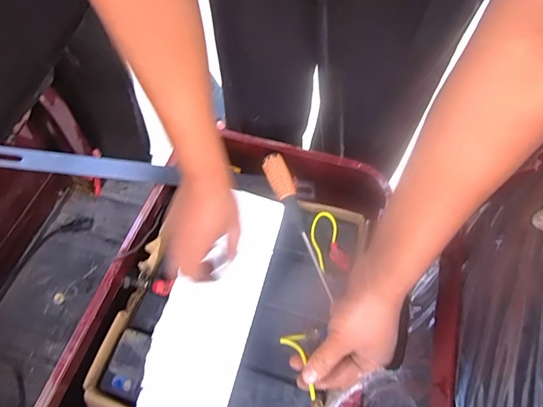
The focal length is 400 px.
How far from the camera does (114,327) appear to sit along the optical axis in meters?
0.49

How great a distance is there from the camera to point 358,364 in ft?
1.22

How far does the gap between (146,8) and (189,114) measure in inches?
3.93

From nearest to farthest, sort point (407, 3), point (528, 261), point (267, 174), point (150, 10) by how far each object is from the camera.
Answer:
point (528, 261), point (150, 10), point (407, 3), point (267, 174)

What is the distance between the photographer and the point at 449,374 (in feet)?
0.97

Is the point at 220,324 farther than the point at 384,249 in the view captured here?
Yes

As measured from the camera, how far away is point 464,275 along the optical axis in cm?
32.7

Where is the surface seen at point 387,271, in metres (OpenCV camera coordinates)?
(0.101, 0.059, 0.347)

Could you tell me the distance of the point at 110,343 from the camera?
48.6 centimetres

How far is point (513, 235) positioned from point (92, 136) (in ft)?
2.78

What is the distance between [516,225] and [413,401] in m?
0.16

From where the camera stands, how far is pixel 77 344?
0.43 metres

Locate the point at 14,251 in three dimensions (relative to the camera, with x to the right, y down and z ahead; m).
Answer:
(-0.508, 0.095, 0.774)

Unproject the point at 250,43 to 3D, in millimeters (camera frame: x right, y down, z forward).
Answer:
(-27, -203, 508)

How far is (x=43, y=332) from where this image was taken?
2.429ft

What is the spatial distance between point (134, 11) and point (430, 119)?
0.25 meters

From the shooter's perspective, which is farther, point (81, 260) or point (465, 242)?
point (81, 260)

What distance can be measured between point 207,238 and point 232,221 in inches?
1.27

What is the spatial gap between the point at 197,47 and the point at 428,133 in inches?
8.19

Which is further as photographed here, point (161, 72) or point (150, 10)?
point (161, 72)

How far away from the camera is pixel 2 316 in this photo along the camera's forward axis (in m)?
0.75

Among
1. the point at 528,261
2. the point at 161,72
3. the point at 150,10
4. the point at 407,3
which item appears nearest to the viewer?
the point at 528,261

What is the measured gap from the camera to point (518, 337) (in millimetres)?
253
